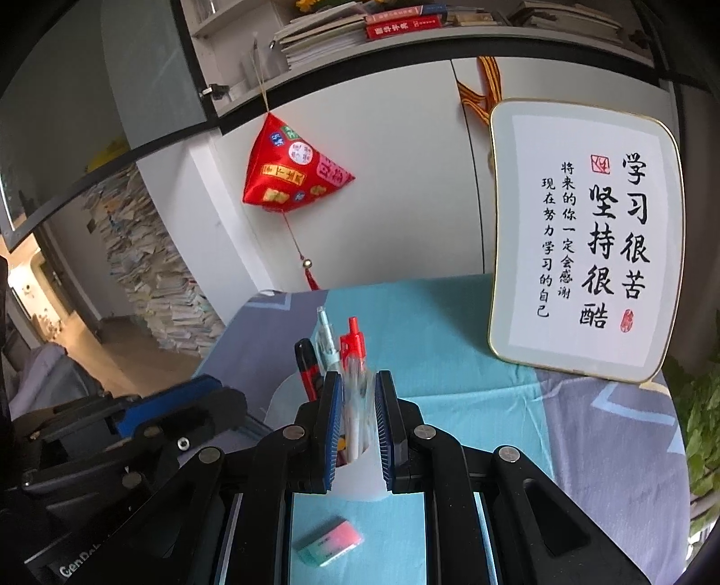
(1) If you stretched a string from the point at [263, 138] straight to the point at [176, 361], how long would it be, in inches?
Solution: 54.7 inches.
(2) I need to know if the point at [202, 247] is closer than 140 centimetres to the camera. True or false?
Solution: True.
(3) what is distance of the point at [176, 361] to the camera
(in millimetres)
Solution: 1307 millimetres.
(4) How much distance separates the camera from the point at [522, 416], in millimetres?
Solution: 186 millimetres.
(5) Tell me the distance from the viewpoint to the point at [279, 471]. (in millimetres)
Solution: 61 millimetres.
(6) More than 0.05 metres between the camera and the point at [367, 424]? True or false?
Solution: True.
